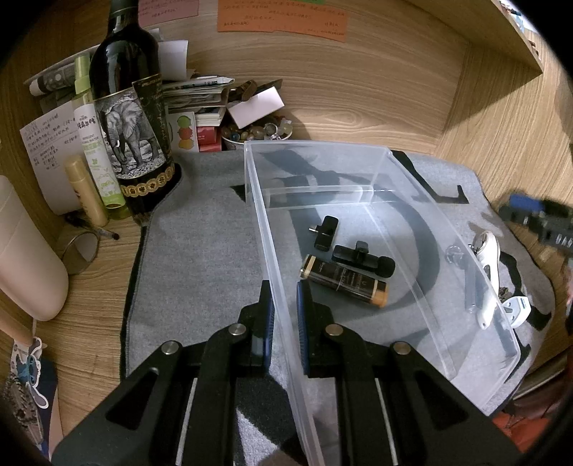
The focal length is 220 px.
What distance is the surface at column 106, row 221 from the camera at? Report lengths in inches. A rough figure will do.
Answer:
The surface at column 106, row 221 sits about 9in away.
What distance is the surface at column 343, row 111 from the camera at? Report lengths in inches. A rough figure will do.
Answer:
The surface at column 343, row 111 sits about 14in away.
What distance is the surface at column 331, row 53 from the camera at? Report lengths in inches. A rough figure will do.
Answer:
The surface at column 331, row 53 sits about 11in away.
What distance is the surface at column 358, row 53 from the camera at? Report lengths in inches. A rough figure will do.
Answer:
The surface at column 358, row 53 sits about 11in away.
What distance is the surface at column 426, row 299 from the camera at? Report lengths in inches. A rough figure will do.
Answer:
The surface at column 426, row 299 sits about 7in away.
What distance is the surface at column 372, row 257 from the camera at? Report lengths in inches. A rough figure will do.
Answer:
The surface at column 372, row 257 sits about 8in away.
